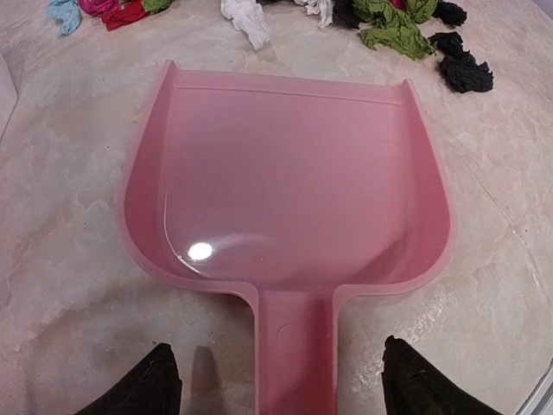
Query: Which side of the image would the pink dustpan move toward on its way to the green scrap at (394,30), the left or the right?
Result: right
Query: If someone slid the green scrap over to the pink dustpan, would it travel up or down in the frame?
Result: down
